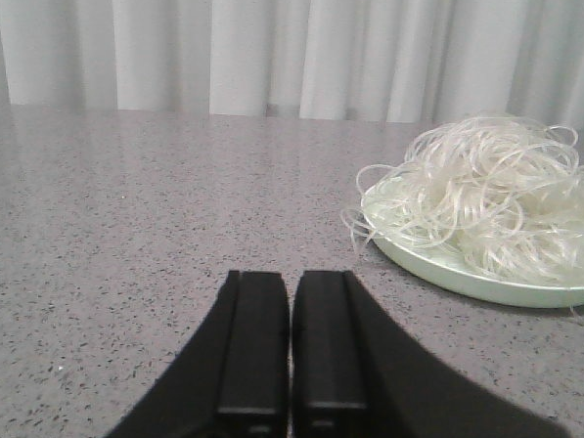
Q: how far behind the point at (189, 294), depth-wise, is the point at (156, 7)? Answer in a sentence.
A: The point at (156, 7) sits deeper in the scene than the point at (189, 294), by 372 millimetres.
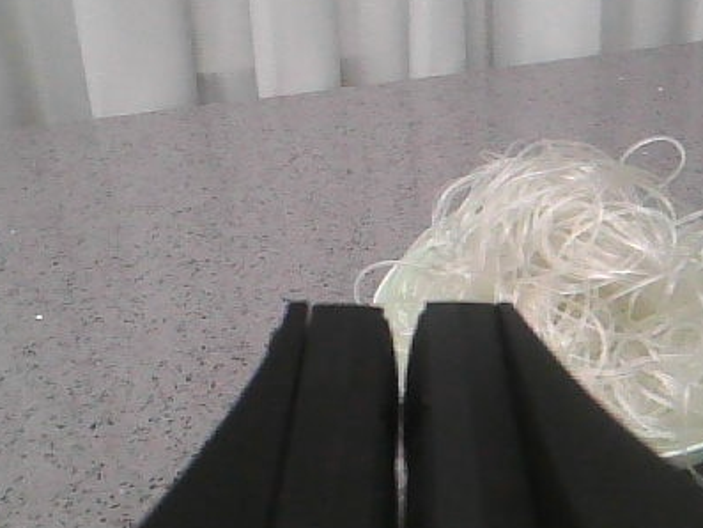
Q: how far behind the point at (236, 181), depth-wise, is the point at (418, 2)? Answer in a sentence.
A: The point at (418, 2) sits deeper in the scene than the point at (236, 181), by 117 millimetres.
